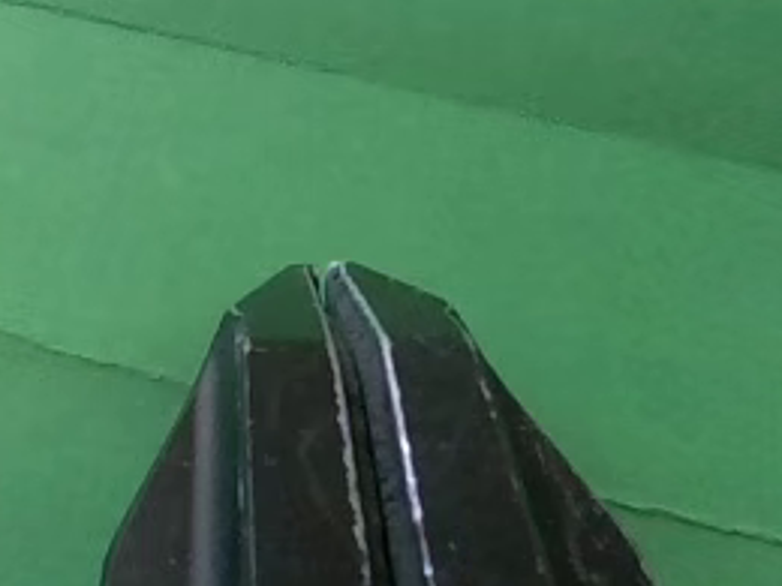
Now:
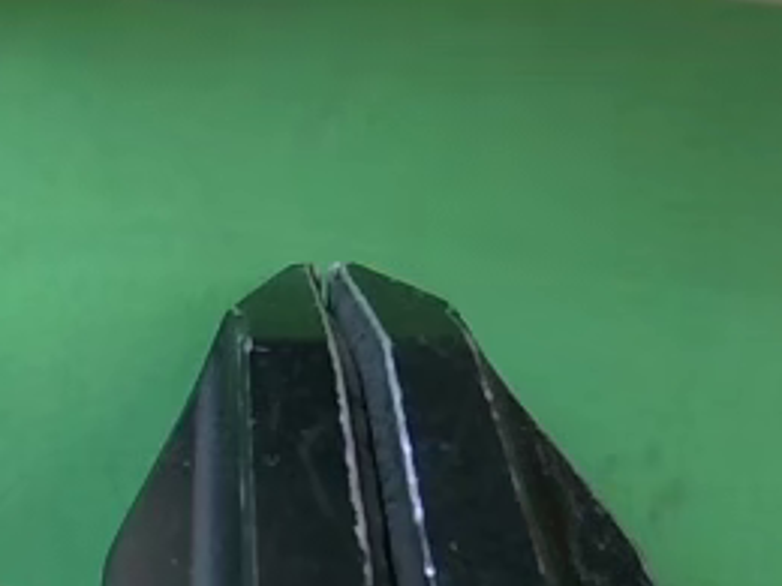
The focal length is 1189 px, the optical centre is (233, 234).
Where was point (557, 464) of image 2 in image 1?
on the gripper
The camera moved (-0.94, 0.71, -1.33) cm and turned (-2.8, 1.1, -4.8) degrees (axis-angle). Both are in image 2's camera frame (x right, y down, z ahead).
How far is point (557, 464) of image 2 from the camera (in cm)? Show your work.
Same point in image 1: it moves with the camera, so can't triangulate
Depth ≈ 7.1 cm
